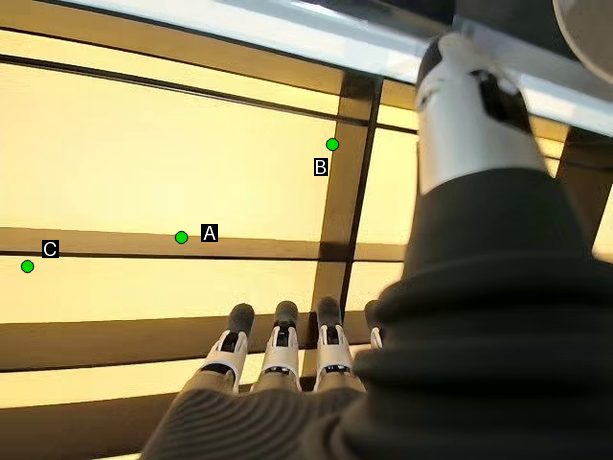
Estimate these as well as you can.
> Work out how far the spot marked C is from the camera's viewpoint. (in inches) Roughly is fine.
14 in
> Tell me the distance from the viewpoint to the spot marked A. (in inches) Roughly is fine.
16 in
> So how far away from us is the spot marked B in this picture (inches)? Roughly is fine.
17 in
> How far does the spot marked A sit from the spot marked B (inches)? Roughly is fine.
10 in
